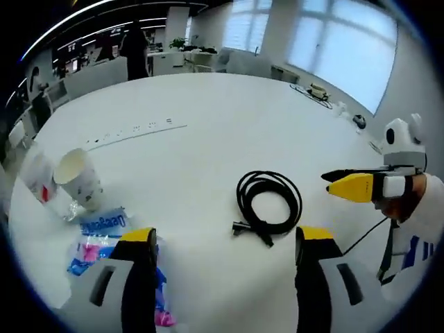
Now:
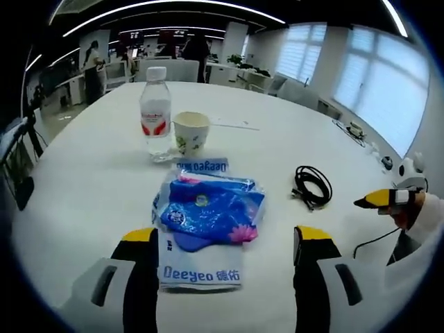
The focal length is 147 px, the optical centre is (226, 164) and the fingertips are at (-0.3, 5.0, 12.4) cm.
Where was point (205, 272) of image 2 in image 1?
out of view
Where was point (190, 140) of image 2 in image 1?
[76, 195]
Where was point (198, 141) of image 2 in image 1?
[86, 191]
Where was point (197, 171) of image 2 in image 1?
[97, 232]
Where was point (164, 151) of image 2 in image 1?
[64, 211]
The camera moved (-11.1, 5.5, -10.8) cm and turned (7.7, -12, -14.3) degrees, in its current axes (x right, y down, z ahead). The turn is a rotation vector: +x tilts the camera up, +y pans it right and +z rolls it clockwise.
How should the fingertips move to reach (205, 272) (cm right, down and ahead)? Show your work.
Match in image 1: out of view, so can't triangulate
Estimated depth ≈ 14.0 cm
Right of the camera ≈ -2.5 cm
Down from the camera ≈ 12.8 cm
Offset = (right, down, depth) - fingertips = (-2.5, 12.8, 14.0) - (-0.3, 5.0, 12.4) = (-2.2, 7.8, 1.6) cm
Would closing now pinch that exact spot? no
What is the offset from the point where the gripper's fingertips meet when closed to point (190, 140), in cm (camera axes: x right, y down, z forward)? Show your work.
Match in image 1: (76, 195)
Lens distortion: too large to triangulate
Estimated depth ≈ 25.6 cm
Right of the camera ≈ -6.4 cm
Down from the camera ≈ -4.4 cm
Offset = (right, down, depth) - fingertips = (-6.4, -4.4, 25.6) - (-0.3, 5.0, 12.4) = (-6.1, -9.4, 13.2) cm
Would closing now pinch that exact spot? no
